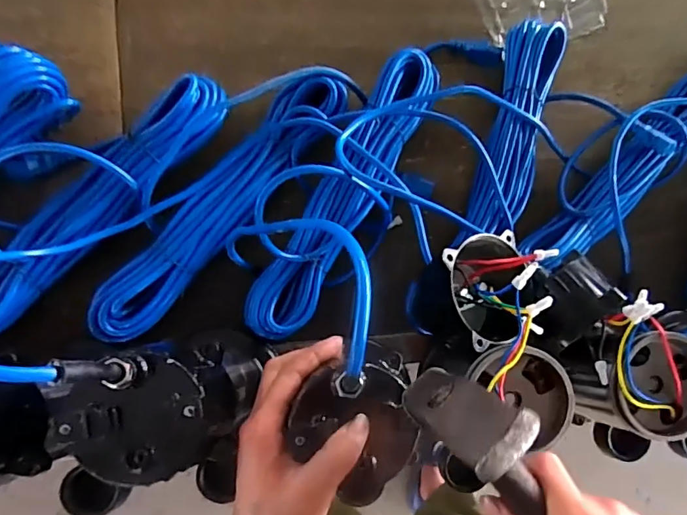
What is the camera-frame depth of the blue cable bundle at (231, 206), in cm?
51.3
